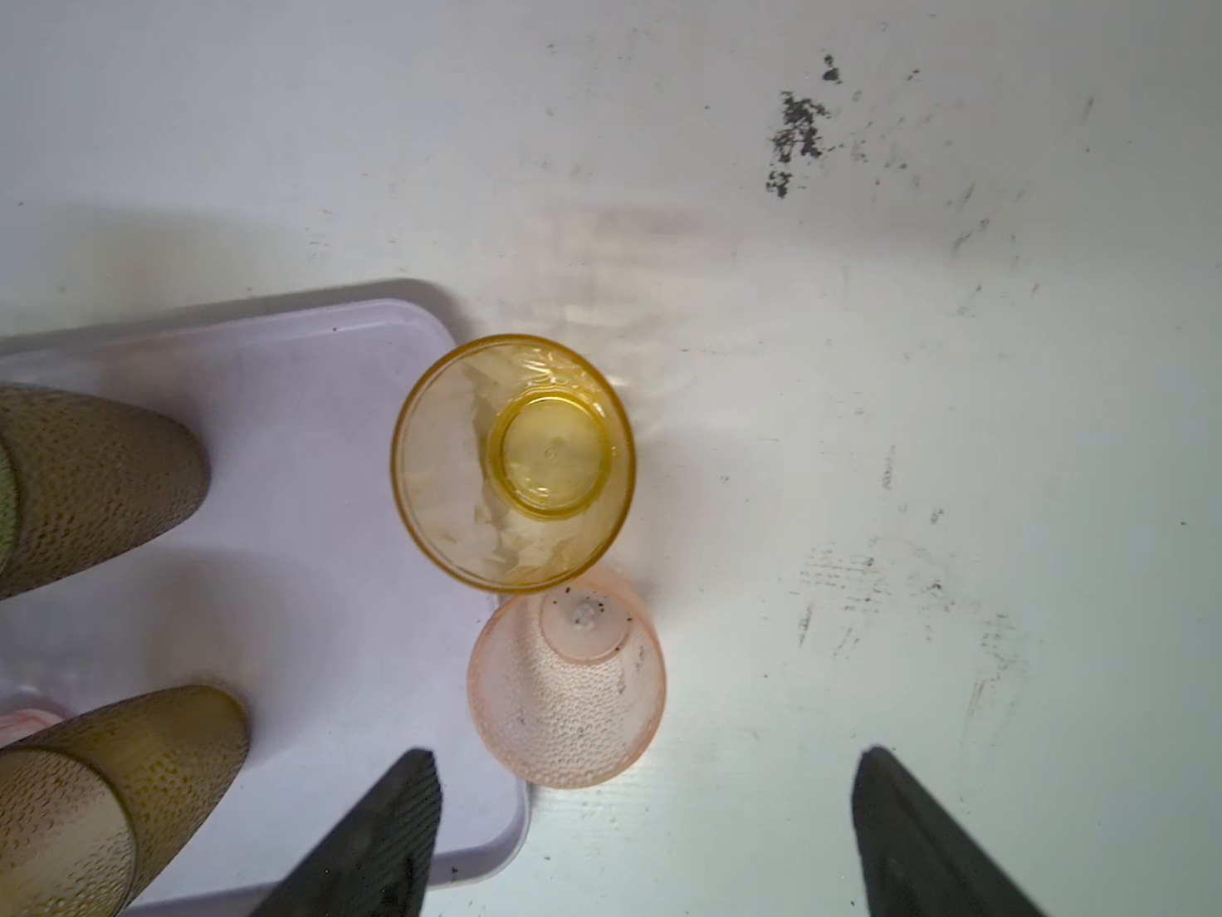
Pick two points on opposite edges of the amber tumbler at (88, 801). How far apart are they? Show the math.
True size ≈ 6.6 cm
Edges: (28, 737), (157, 874)
Size in pixels = √((157 − 28)² + (874 − 737)²) = 188 px
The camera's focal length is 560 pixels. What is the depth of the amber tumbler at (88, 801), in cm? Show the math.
Depth = focal length × true size ÷ size in pixels = 560 × 6.6 ÷ 188 = 19.7 cm
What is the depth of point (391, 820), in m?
0.077
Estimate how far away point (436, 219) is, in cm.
27.2
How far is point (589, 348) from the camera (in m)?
0.276
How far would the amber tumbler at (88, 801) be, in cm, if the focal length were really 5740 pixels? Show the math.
Depth = focal length × true size ÷ size in pixels = 5740 × 6.6 ÷ 188 = 201.5 cm
